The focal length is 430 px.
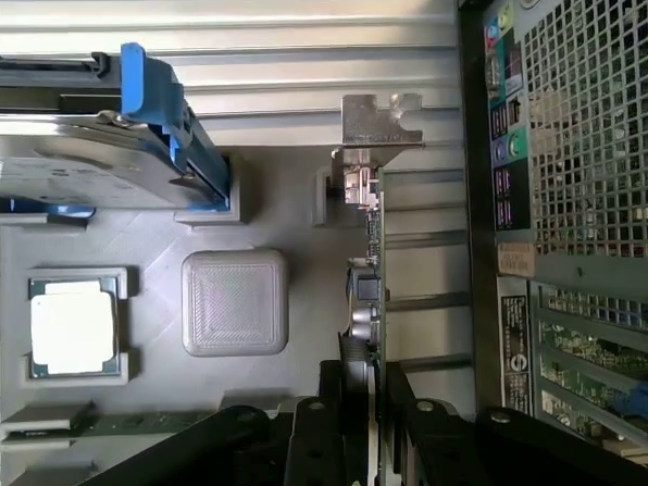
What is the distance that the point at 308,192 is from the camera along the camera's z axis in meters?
0.262

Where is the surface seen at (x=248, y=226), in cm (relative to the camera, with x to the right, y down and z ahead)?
(-4.5, -1.0, 25.8)

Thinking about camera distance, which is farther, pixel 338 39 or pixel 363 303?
pixel 338 39

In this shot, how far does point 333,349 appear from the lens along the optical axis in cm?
25.9

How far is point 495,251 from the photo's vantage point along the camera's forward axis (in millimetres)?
255

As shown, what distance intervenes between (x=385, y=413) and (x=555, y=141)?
0.149 metres

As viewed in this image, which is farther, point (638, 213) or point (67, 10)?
point (67, 10)

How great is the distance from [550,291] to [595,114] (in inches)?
4.40

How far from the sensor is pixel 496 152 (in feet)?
0.824

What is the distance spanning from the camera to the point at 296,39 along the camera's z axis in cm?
26.7

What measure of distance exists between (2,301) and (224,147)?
0.154 meters

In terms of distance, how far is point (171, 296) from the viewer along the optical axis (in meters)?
0.250

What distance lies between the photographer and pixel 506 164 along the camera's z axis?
241mm

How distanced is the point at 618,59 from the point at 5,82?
19.6cm

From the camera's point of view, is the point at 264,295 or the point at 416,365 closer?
the point at 264,295

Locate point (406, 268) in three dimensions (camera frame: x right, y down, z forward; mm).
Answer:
(52, 16, 270)

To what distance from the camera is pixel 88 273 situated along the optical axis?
238mm

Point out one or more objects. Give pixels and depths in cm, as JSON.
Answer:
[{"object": "chip", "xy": [73, 325], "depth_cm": 23.1}, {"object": "gpu", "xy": [372, 293], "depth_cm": 14.6}]
